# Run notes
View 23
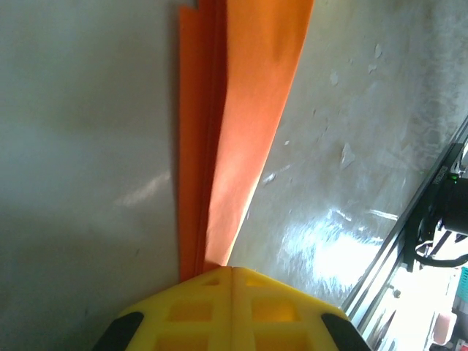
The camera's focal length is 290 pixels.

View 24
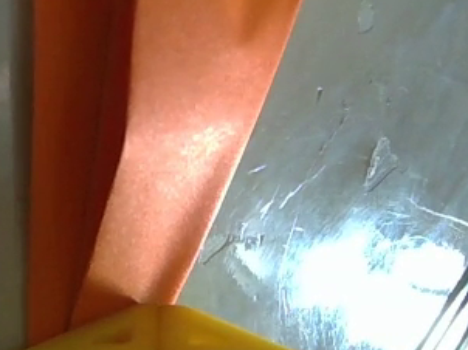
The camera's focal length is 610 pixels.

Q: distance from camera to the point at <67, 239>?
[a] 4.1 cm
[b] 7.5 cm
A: b
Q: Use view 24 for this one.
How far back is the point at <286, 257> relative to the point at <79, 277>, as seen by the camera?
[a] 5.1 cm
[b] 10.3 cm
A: a
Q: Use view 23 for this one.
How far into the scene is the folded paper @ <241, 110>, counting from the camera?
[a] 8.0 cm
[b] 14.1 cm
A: a
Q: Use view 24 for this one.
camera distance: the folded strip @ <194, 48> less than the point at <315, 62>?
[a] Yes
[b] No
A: a
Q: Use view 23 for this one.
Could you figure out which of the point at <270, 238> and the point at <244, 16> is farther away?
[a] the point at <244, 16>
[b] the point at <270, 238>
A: b
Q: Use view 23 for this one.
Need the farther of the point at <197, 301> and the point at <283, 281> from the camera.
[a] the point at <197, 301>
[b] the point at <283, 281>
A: b
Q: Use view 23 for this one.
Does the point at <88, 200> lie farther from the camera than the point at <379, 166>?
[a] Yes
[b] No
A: b
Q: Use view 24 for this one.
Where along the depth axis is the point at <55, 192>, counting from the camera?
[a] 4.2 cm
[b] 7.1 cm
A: b
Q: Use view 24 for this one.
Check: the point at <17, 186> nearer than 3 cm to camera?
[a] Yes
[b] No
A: b
